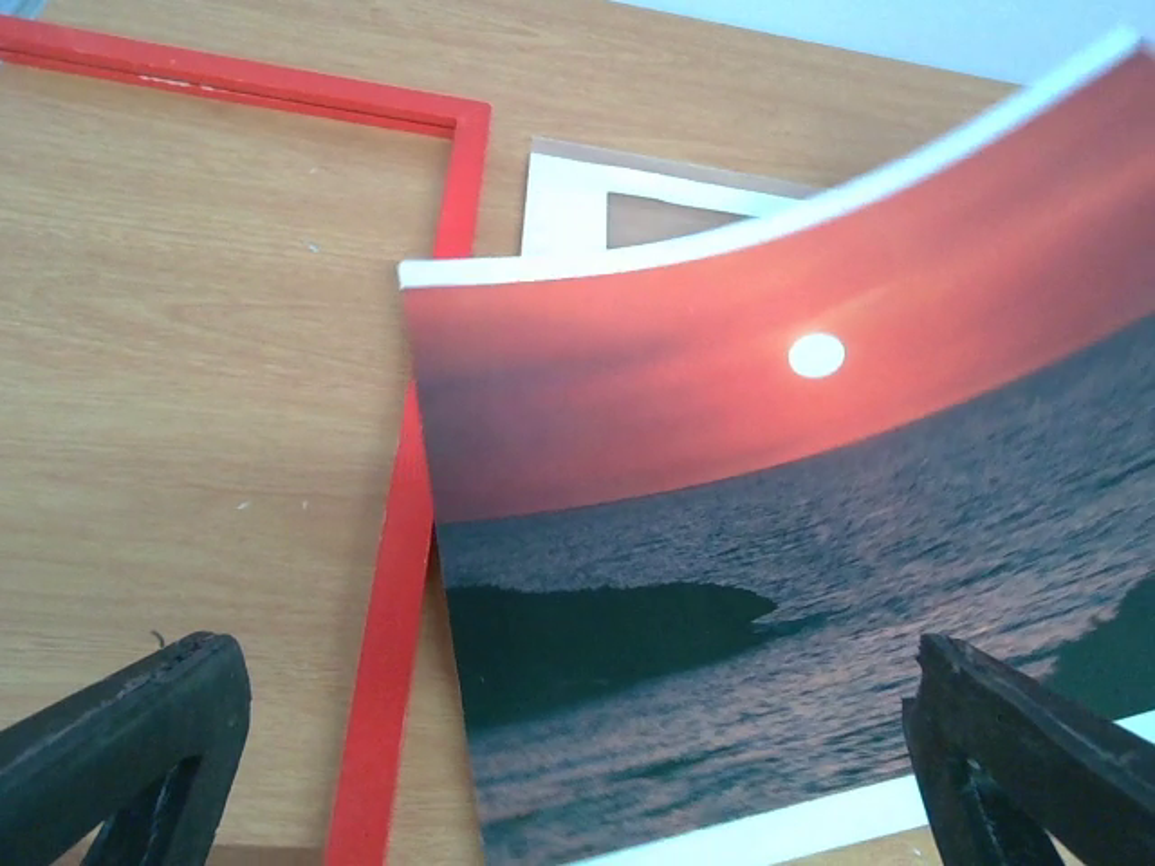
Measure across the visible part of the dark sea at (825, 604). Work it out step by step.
Actual size ≈ 14.6 cm
Opposite edges: (785, 466), (878, 781)
Apparent size = sqrt((878 - 785)^2 + (781 - 466)^2) = 328 px
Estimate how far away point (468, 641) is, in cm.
28.9
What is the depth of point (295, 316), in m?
0.361
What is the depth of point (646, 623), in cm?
30.6
